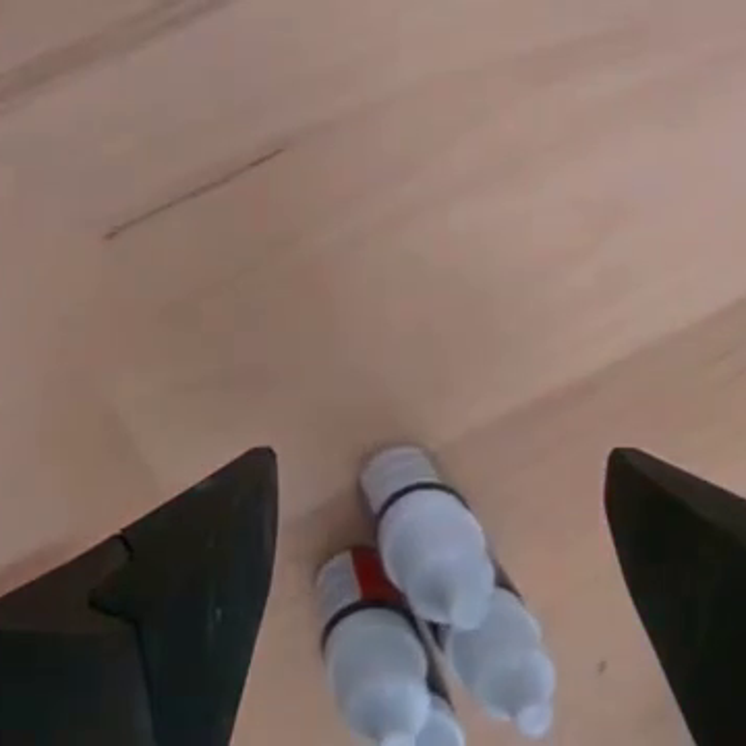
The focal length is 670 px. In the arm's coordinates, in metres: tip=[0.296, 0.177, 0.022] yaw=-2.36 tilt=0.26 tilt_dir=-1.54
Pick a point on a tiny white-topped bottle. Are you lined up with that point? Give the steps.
Tiny white-topped bottle: at (429, 529)
Spot straight below the gripper: (420, 474)
Gap right in the picture: about -0.001 m
Gap up in the picture: about -0.006 m
Picture right, in the arm's axes = (cos(yaw), sin(yaw)) = (cos(-2.36), sin(-2.36)) = (-0.710, -0.704)
Picture up, in the arm's axes = (-sin(yaw), cos(yaw)) = (0.704, -0.710)
Move = gap right * picture right + gap up * picture up = -0.001 * (-0.710, -0.704) + (-0.006) * (0.704, -0.710) = (-0.004, 0.005) m
Goal = tip + move = (0.296, 0.177) + (-0.004, 0.005) = (0.292, 0.182) m
Length of the move = sqrt((-0.004)^2 + 0.005^2) = 0.006 m
Lined up (within 0.02 m)? 0.006 < 0.02, so yes
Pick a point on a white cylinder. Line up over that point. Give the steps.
White cylinder: at (374, 645)
Spot straight below the gripper: (420, 474)
Gap right in the picture: about -0.010 m
Gap up in the picture: about -0.027 m
Picture right, in the arm's axes = (cos(yaw), sin(yaw)) = (cos(-2.36), sin(-2.36)) = (-0.710, -0.704)
Picture up, in the arm's axes = (-sin(yaw), cos(yaw)) = (0.704, -0.710)
Move = gap right * picture right + gap up * picture up = -0.010 * (-0.710, -0.704) + (-0.027) * (0.704, -0.710) = (-0.012, 0.026) m
Goal = tip + move = (0.296, 0.177) + (-0.012, 0.026) = (0.284, 0.203) m
Length of the move = sqrt((-0.012)^2 + 0.026^2) = 0.029 m
Lined up already (within 0.02 m)? 0.029 >= 0.02, so no
